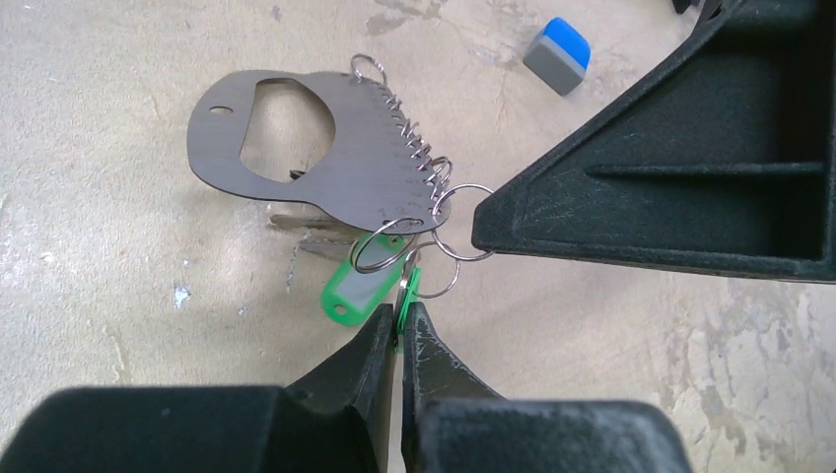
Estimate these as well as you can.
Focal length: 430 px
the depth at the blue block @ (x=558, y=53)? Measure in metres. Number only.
0.299

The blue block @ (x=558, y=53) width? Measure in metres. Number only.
0.044

